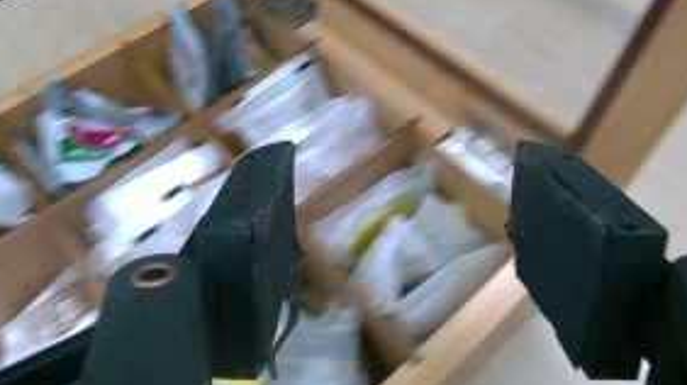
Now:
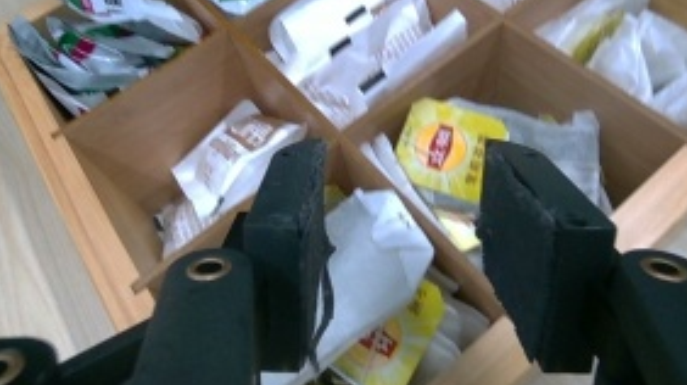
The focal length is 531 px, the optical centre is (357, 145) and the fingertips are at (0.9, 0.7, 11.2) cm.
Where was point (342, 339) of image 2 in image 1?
out of view
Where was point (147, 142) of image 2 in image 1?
out of view
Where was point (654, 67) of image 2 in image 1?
[407, 267]
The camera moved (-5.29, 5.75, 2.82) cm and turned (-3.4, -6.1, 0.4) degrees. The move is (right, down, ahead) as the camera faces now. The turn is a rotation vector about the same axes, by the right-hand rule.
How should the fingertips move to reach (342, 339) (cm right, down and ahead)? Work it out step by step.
Same point in image 1: out of view, so can't triangulate
Estimated depth: about 12.3 cm
Right of the camera = (x - centre x) * depth / focal length = (342 - 357) * 12.3 / 531 = -0.3 cm
Down from the camera = (y - centre y) * depth / focal length = (339 - 145) * 12.3 / 531 = 4.5 cm
From the fingertips = (right, down, depth) - fingertips = (-0.3, 4.5, 12.3) - (0.9, 0.7, 11.2) = (-1.2, 3.8, 1.1) cm
Between the fingers? no
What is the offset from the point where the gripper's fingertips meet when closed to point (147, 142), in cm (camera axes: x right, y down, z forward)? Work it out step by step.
Same point in image 1: out of view, so can't triangulate
Estimated depth: about 20.2 cm
Right of the camera = (x - centre x) * depth / focal length = (147 - 357) * 20.2 / 531 = -8.0 cm
Down from the camera = (y - centre y) * depth / focal length = (142 - 145) * 20.2 / 531 = -0.1 cm
From the fingertips = (right, down, depth) - fingertips = (-8.0, -0.1, 20.2) - (0.9, 0.7, 11.2) = (-8.9, -0.8, 9.0) cm
Between the fingers? no
